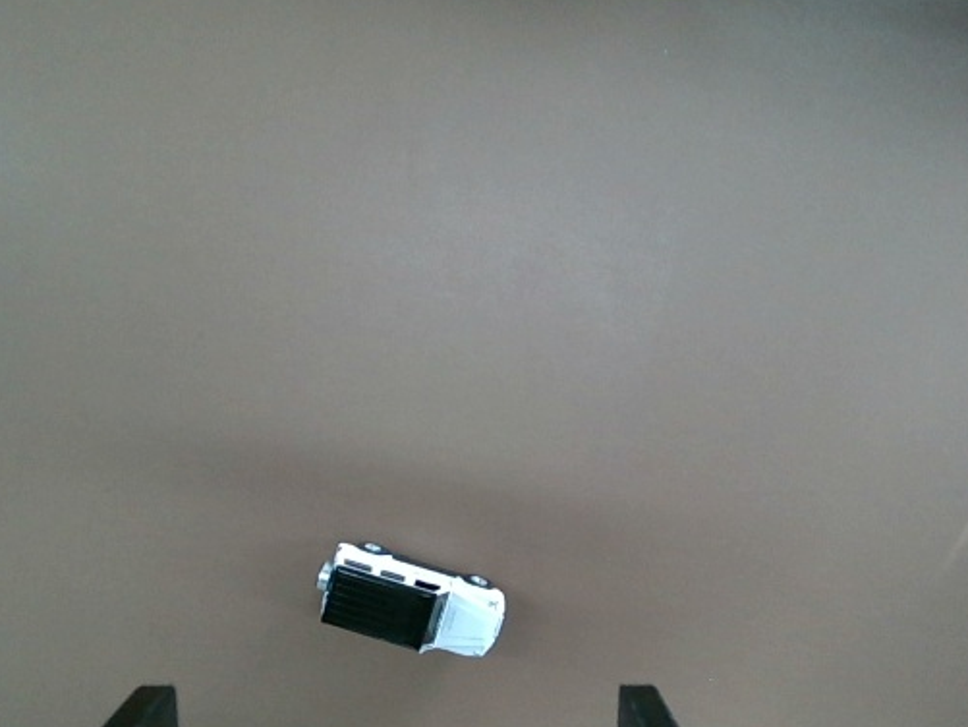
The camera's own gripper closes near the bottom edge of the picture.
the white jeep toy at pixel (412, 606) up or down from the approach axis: down
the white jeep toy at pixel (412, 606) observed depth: 0.506m
